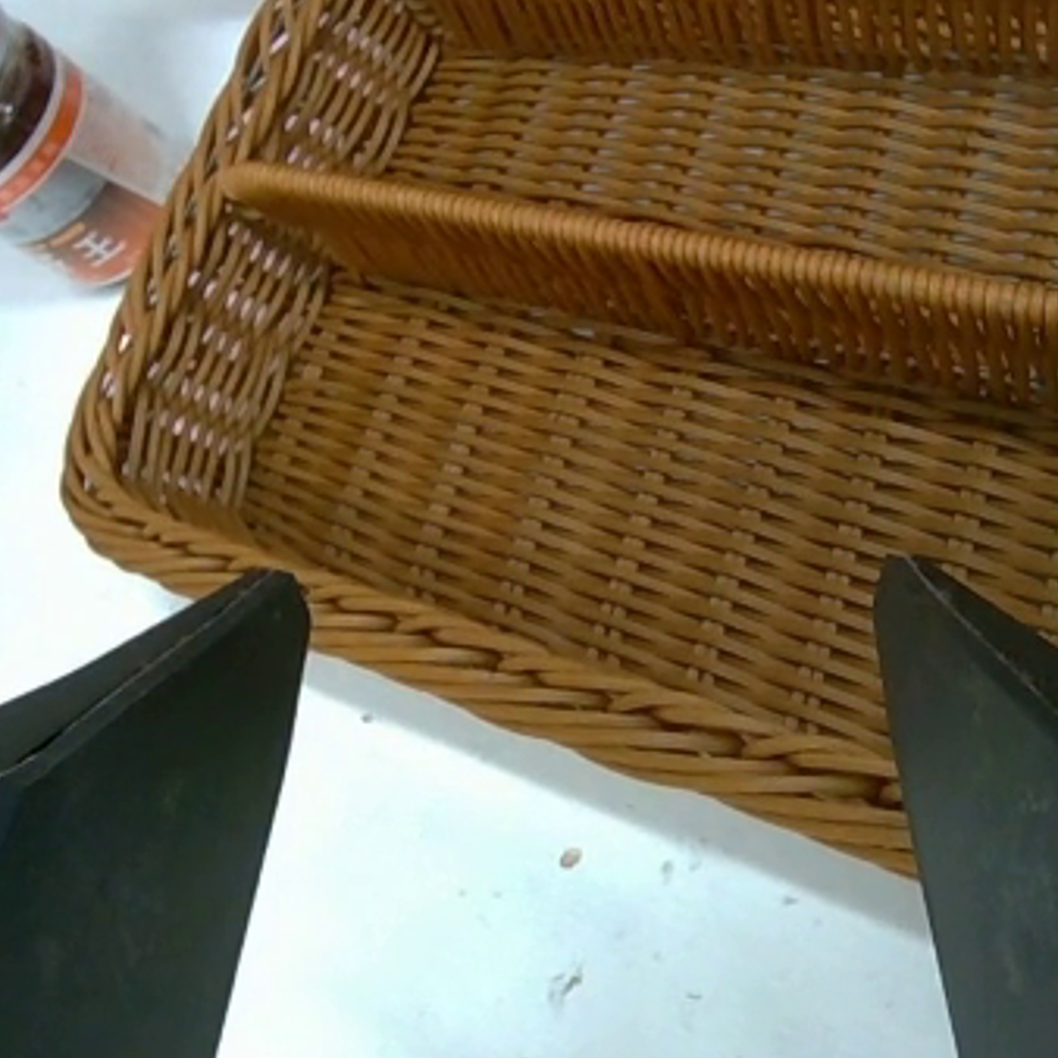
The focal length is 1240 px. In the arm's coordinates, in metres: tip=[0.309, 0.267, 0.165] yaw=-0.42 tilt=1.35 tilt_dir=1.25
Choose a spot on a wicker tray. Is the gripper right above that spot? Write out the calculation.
Wicker tray: pixel (593, 502)
Going straight down, the gripper lands at: (791, 728)
Gap right in the picture ≈ -0.062 m
Gap up in the picture ≈ 0.073 m
Picture right, in the arm's axes = (cos(yaw), sin(yaw)) = (cos(-0.42), sin(-0.42)) = (0.913, -0.408)
Picture up, in the arm's axes = (-sin(yaw), cos(yaw)) = (0.408, 0.913)
Move = gap right × picture right + gap up × picture up = -0.062 × (0.913, -0.408) + 0.073 × (0.408, 0.913) = (-0.027, 0.092) m
New position = tip + move = (0.309, 0.267) + (-0.027, 0.092) = (0.282, 0.359) m
Distance to move = √((-0.027)² + 0.092²) = 0.096 m
Lined up (within 0.02 m)? 0.096 ≥ 0.02, so no
